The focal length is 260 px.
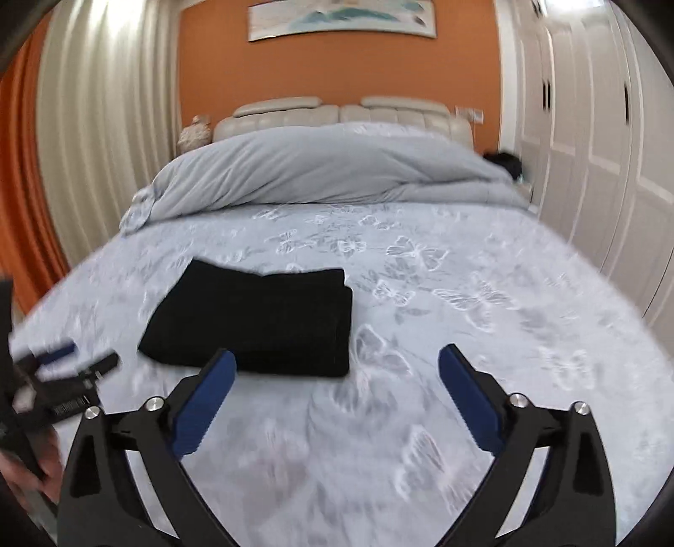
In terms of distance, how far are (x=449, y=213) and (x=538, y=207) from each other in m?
1.28

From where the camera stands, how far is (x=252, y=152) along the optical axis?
767 mm

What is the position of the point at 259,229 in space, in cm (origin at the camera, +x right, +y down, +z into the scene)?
(-21.7, -12.5, 70.7)

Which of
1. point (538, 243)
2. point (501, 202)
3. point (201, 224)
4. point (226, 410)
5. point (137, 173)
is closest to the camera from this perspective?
point (226, 410)

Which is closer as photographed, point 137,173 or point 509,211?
point 509,211

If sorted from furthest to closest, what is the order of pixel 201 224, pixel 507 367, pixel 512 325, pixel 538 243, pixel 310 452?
pixel 201 224
pixel 538 243
pixel 512 325
pixel 507 367
pixel 310 452

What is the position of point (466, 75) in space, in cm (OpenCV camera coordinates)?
(100.4, -152.1, 136.5)

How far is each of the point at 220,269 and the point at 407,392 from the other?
0.35 meters

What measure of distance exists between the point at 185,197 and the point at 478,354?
0.96 metres

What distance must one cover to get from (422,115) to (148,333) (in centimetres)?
180.7

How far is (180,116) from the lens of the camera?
1.71 meters

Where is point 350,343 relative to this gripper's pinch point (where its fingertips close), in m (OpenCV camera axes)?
(0.019, 0.060, 0.222)

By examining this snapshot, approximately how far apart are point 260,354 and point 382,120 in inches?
63.68

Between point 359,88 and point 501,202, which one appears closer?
point 501,202

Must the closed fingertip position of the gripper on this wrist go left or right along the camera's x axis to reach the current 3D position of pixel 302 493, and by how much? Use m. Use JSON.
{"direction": "left", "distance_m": 0.033}

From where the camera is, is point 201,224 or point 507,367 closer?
point 507,367

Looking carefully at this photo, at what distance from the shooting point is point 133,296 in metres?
0.44

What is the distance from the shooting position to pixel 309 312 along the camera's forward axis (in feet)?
1.05

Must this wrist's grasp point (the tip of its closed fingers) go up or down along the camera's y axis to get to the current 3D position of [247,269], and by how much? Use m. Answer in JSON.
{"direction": "up", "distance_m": 0.045}

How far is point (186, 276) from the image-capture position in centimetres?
39.4

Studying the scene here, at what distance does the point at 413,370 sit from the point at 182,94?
2.59 metres

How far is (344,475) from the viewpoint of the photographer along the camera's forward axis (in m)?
0.20

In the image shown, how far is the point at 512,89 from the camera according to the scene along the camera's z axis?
1327 mm

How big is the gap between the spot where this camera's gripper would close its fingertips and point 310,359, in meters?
0.17

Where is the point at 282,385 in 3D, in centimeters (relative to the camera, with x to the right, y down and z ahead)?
(-6.5, 13.6, 29.1)

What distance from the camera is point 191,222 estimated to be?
0.79 metres

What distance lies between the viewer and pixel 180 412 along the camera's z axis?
0.212 feet
